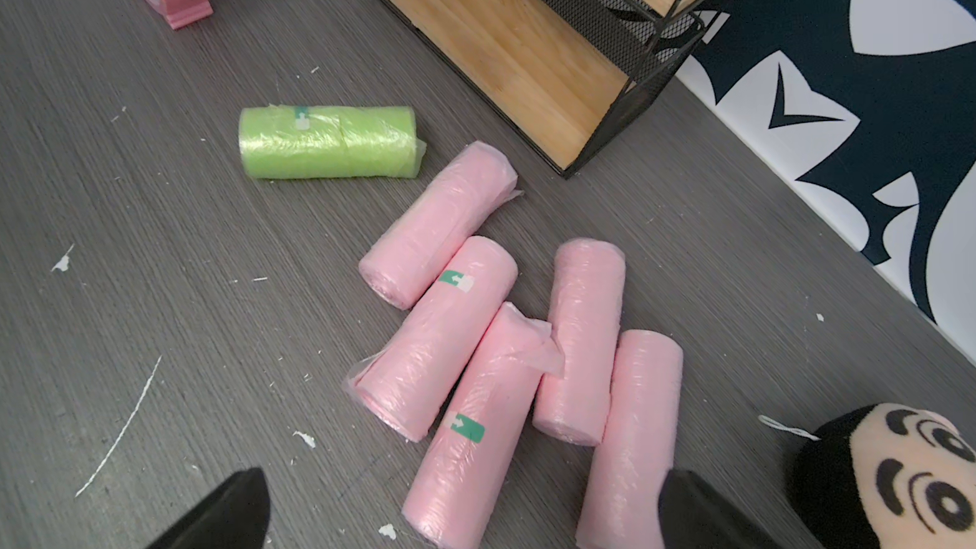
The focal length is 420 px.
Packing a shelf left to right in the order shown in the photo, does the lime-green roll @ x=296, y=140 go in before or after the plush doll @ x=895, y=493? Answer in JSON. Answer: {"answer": "before"}
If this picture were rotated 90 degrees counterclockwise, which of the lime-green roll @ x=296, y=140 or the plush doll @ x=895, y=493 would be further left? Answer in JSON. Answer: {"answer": "the lime-green roll"}
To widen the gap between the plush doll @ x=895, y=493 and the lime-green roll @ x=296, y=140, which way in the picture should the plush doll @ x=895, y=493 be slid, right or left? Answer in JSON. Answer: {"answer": "right"}
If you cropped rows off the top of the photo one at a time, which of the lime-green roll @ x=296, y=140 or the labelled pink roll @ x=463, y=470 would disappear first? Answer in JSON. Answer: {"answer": "the lime-green roll"}
